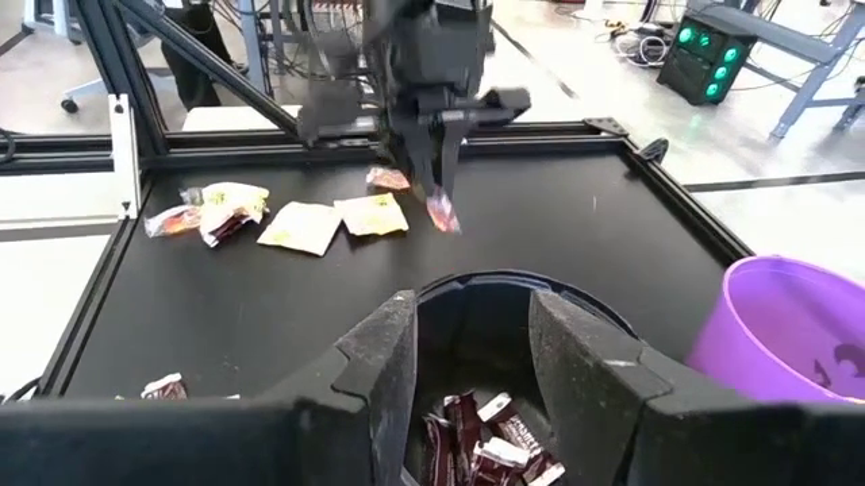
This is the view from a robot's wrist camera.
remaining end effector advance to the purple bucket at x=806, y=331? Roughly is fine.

Roughly 25 centimeters.

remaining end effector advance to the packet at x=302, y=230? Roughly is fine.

Roughly 40 centimeters.

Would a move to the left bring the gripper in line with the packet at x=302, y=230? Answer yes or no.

Yes

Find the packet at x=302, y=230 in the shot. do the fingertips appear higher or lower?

In the shot, the fingertips appear lower than the packet at x=302, y=230.

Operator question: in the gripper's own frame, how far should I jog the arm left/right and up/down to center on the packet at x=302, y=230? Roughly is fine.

The gripper should go 16 centimeters left and 12 centimeters down.

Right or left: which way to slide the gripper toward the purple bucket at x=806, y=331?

Hmm, right.

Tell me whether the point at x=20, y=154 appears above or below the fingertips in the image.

The point at x=20, y=154 appears above the fingertips in the image.

